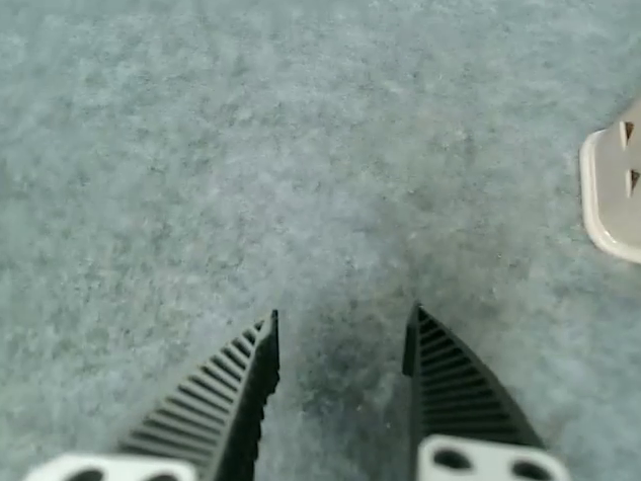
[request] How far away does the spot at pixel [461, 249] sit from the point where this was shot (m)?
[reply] 0.193m from the camera.
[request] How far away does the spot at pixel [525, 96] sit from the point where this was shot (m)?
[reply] 0.212m from the camera.
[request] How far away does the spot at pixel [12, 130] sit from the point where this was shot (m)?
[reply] 0.190m from the camera.
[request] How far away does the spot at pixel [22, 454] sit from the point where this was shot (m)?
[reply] 0.162m from the camera.
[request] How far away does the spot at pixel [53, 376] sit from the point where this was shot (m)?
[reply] 0.168m from the camera.
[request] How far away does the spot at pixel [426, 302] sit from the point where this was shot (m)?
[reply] 0.186m from the camera.
